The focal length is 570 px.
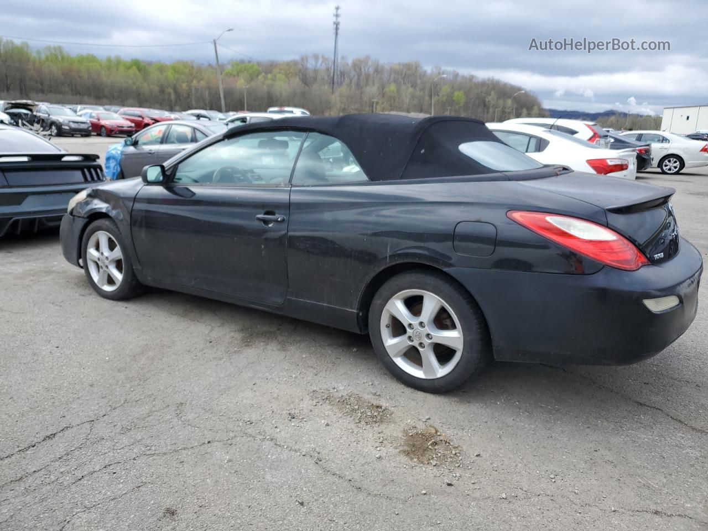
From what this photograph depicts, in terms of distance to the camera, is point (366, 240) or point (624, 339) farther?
point (366, 240)

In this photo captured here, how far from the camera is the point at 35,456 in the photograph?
8.55ft

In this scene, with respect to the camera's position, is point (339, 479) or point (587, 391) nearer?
point (339, 479)

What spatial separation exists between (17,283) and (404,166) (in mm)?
3985

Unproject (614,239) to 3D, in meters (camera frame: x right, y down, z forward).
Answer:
(1.25, -0.13, 2.72)

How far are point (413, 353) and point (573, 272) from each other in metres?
1.09

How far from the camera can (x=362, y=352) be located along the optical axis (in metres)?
3.83

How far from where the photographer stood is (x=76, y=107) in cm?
4275

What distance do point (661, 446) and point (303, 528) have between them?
1.76 metres

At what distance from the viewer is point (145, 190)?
4469 millimetres

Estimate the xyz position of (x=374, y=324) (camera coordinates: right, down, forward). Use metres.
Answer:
(0.12, 0.35, 3.35)

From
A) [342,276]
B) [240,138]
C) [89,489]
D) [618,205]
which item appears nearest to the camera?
[89,489]

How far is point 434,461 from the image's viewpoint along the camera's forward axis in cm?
261

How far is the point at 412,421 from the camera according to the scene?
116 inches

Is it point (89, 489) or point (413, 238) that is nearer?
point (89, 489)

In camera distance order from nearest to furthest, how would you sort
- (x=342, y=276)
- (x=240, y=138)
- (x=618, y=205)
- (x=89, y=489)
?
1. (x=89, y=489)
2. (x=618, y=205)
3. (x=342, y=276)
4. (x=240, y=138)

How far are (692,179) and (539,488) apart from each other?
18.6m

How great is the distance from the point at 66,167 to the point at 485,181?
5.79m

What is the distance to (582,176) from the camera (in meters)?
3.65

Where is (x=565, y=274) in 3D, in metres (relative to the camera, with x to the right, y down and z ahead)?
(1.01, 0.04, 2.70)

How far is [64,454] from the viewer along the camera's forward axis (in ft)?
8.61

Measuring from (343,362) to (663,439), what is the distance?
1.83 meters

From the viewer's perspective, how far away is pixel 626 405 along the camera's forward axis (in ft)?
10.2
